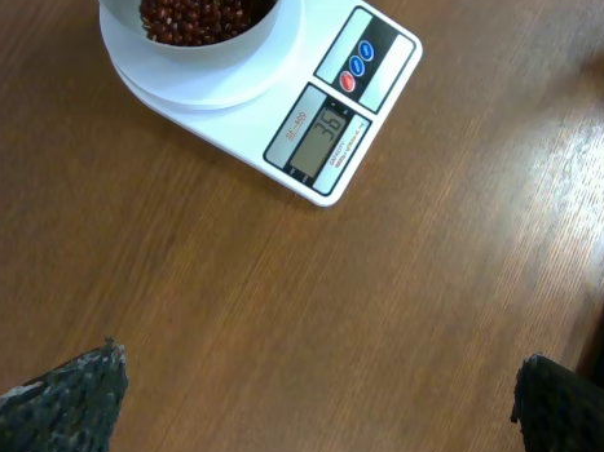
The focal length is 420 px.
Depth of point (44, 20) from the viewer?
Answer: 34.2 cm
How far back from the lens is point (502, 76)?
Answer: 33.1 cm
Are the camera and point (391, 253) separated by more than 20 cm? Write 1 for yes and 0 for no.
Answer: 1
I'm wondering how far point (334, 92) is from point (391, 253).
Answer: 12.7 cm
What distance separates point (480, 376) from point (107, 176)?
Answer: 31.3 cm
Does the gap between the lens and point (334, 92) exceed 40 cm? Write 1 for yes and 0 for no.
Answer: 0
